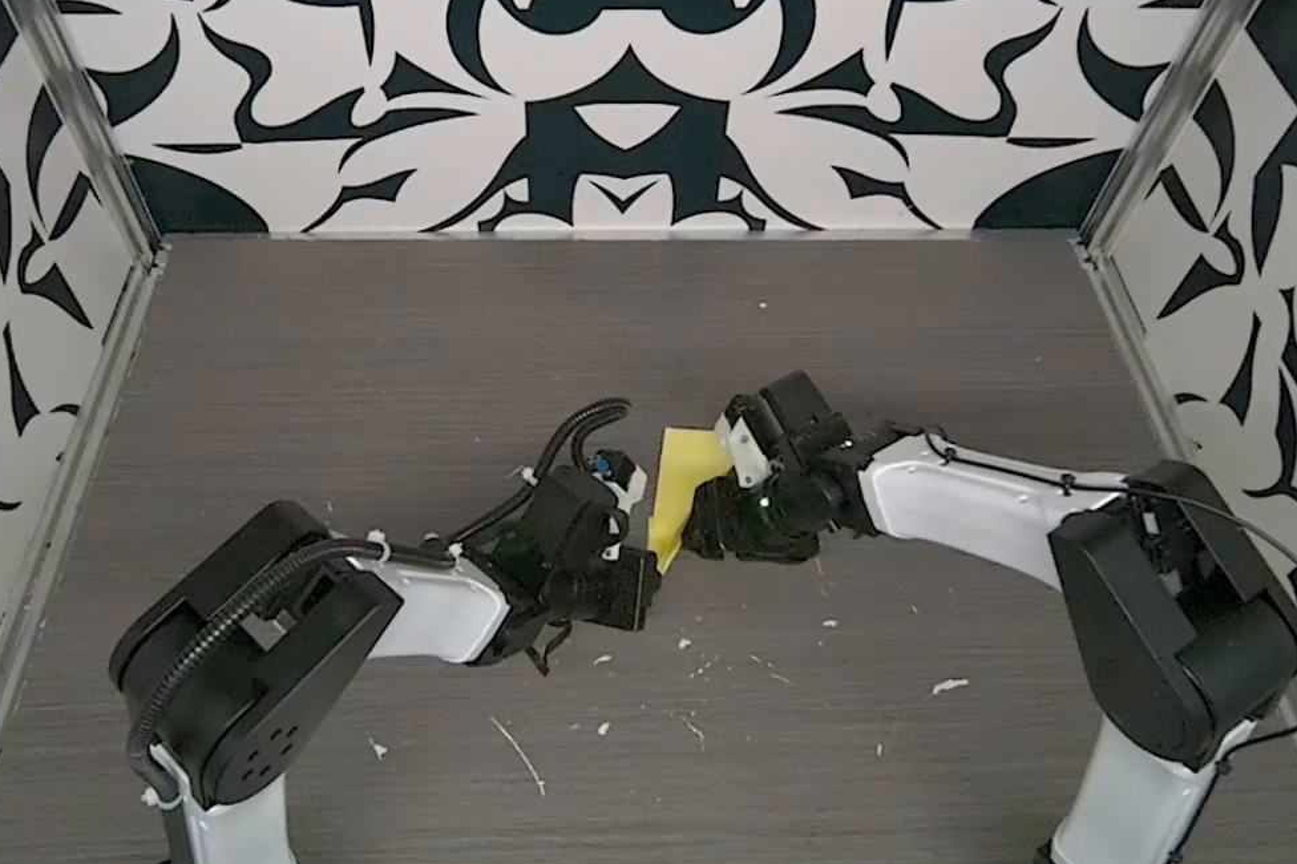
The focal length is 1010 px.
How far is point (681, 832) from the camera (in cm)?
81.4
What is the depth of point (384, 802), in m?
0.839
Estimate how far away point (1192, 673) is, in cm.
49.1
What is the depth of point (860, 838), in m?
0.812
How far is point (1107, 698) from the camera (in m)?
0.528
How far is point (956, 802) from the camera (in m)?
0.831
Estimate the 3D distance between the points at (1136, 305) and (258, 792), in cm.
113.7
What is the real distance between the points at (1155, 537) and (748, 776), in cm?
42.9
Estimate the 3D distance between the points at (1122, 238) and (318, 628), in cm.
113.7
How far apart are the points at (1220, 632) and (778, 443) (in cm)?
34.3
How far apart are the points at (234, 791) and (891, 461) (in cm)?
44.6
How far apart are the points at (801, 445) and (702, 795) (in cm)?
31.0
